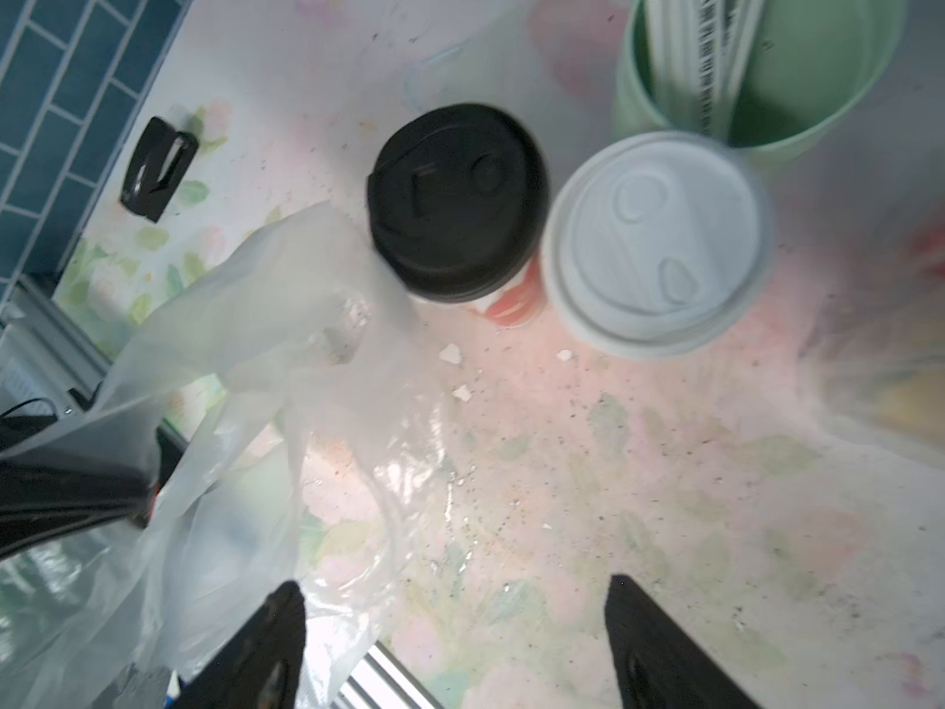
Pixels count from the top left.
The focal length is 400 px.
Input: What side-to-side motion aligns the claw with the white lid at 657,249? No need to be exact. Spell it out.
Output: right by eighty-four millimetres
Input: In the end effector's frame, what displacement reaches the mint-green cup? No need to be exact. Spell it out.
Output: right by one hundred eighty-nine millimetres, up by one hundred thirty-four millimetres, forward by one hundred eighty-five millimetres
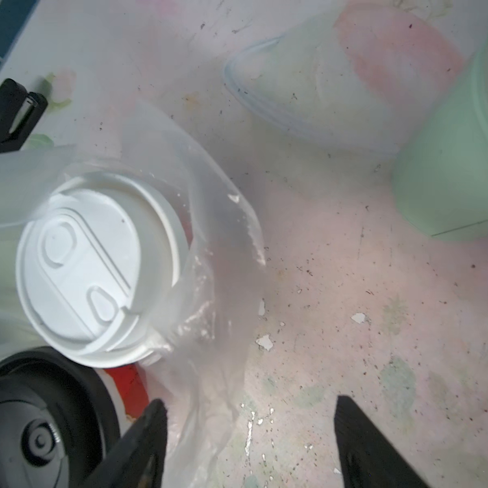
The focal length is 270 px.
Input: What side-to-side motion aligns the claw with the white lid? No need to be exact. Spell it out.
Output: left by seventy-six millimetres
Input: In the end effector's frame, what displacement reaches the mint-green cup? No need to be exact. Spell it out.
Output: right by one hundred twenty-seven millimetres, up by fifty-five millimetres, forward by eighty-eight millimetres
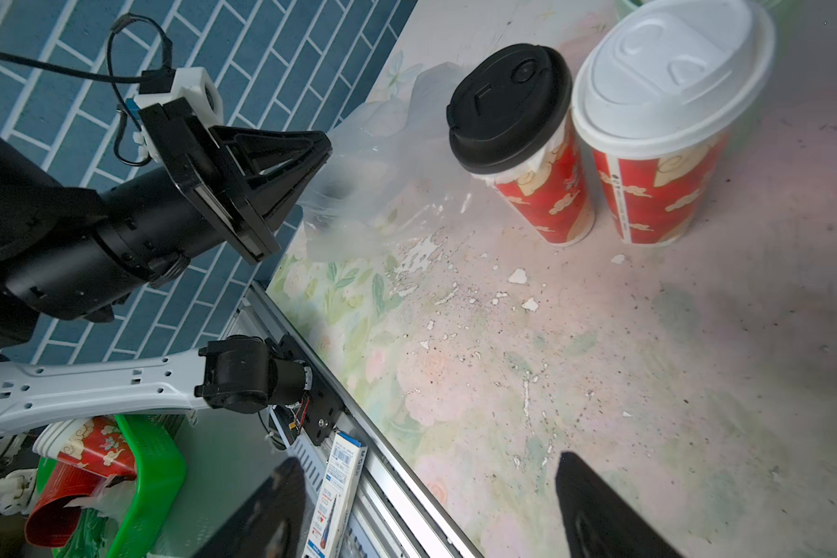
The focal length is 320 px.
Input: What side-to-side motion aligns the claw with the black lid? No need to be exact. Spell it out.
Output: right by fifty-four millimetres
Input: In the end effector's frame, what displacement reaches the white-lidded red cup at 675,72? No need to be exact. Spell it out.
Output: right by one hundred twenty-six millimetres, up by one hundred seven millimetres, forward by one hundred twenty-five millimetres
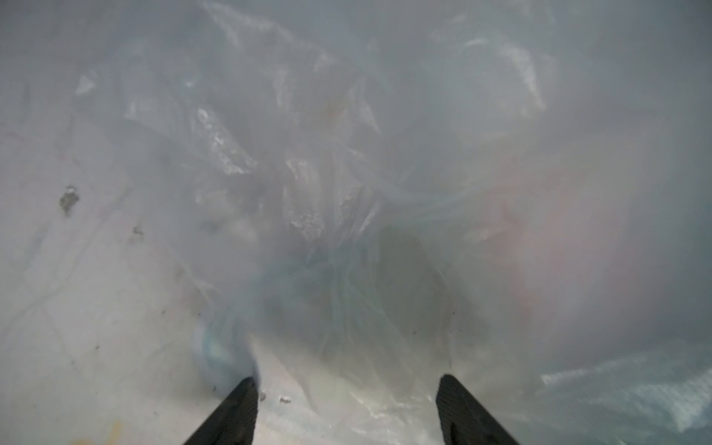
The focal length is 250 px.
Input: What side-to-side motion aligns the claw with the plastic bag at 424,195? No need to be exact. Spell it out.
Output: right by thirty millimetres
